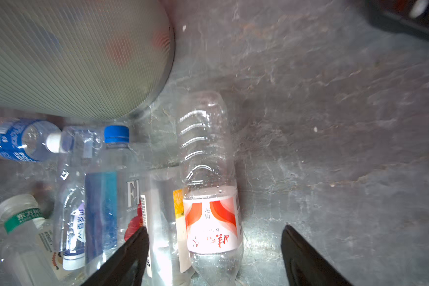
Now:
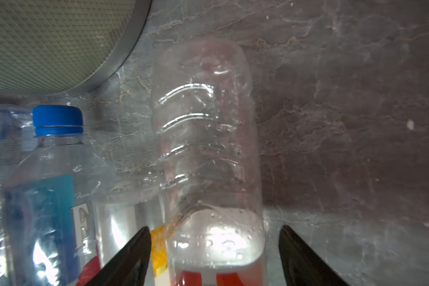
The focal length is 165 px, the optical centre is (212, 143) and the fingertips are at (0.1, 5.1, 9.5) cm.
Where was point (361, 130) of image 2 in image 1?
[291, 134]
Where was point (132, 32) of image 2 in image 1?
[160, 83]
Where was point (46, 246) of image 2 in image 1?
[112, 204]
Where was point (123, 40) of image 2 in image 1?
[156, 88]
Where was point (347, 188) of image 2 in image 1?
[287, 167]
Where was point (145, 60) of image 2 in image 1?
[167, 99]
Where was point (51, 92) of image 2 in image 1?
[108, 118]
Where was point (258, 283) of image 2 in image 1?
[231, 209]
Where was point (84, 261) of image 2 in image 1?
[133, 214]
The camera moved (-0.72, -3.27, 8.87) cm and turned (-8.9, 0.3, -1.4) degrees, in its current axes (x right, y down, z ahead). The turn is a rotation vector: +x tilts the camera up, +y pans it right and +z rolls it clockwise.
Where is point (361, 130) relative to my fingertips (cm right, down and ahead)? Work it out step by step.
In image 1: (291, 134)
Lens distortion: small
Corrected for the turn = (291, 134) rotated by (8.9, -0.3, 1.4) degrees = (292, 110)
Disparity in x = 292 - 361 = -69 px
Pixels from centre = 292 - 212 = 80 px
Depth = (focal length × move right - pixels from centre × move ahead) / disparity = (165 × (-0.72) - 80 × 8.87) / (-69) = (-118.8 - 709.6) / (-69) = -828.4 / (-69) = 12.0 cm
Right of the camera = (x - centre x) × depth / focal length = (361 - 212) × 12.0 / 165 = 10.8 cm
Down from the camera = (y - centre y) × depth / focal length = (130 - 143) × 12.0 / 165 = -0.9 cm
From the fingertips = (right, down, depth) - fingertips = (10.8, -0.9, 12.0) - (0.1, 5.1, 9.5) = (10.7, -6.0, 2.5) cm
Is that point where the fingertips would close? no
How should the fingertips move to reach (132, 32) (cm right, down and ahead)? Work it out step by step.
In image 1: (160, 83)
Lens distortion: small
Corrected for the turn = (160, 83) rotated by (8.9, -0.3, 1.4) degrees = (157, 50)
Disparity in x = 157 - 132 = 25 px
Pixels from centre = 157 - 212 = -55 px
Depth = (focal length × move right - pixels from centre × move ahead) / disparity = (165 × (-0.72) - (-55) × 8.87) / 25 = (-118.8 - (-487.85)) / 25 = 369.05 / 25 = 14.8 cm
Right of the camera ≈ -7.3 cm
Down from the camera ≈ -9.3 cm
From the fingertips = (right, down, depth) - fingertips = (-7.3, -9.3, 14.8) - (0.1, 5.1, 9.5) = (-7.4, -14.4, 5.3) cm
Is that point where the fingertips would close? no
